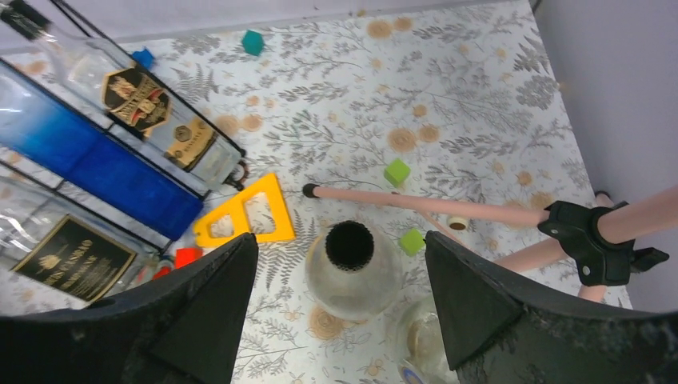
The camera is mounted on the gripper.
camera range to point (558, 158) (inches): 19
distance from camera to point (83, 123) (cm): 35
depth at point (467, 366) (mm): 100
